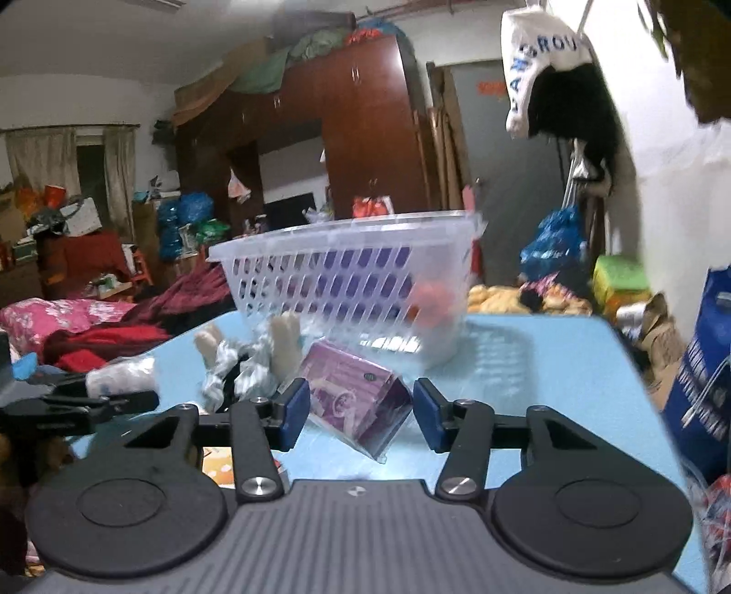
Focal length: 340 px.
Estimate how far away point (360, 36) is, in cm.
211.6
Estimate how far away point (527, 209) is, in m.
2.378
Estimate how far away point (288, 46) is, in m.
2.397
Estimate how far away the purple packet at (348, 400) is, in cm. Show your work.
Actual size ≈ 3.3 cm
Edge pixels: (331, 431), (370, 362)
Size in pixels = √((370 − 331)² + (431 − 362)²) = 79 px
Depth = focal length × actual size / size in pixels = 340 × 3.3 / 79 = 14.2 cm
